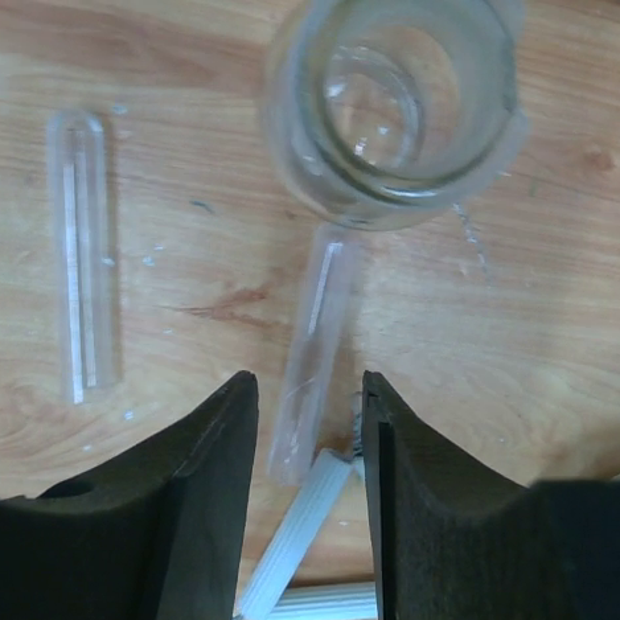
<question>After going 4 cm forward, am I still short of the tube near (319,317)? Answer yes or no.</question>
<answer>no</answer>
